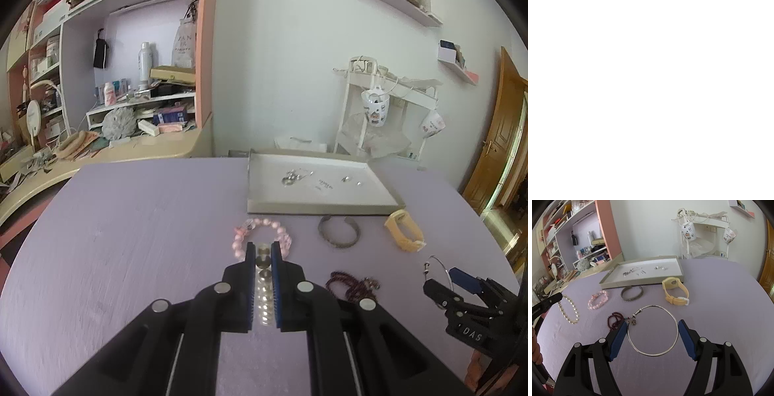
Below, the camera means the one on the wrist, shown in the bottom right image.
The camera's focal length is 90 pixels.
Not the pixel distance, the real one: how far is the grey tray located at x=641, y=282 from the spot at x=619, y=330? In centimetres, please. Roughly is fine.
21 centimetres
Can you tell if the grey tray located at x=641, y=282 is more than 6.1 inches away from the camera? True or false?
true
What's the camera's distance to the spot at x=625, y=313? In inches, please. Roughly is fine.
9 inches
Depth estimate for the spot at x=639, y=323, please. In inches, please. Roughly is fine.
8 inches
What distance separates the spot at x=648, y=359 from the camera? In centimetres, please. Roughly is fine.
13 centimetres
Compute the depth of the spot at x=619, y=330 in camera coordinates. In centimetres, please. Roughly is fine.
9 centimetres
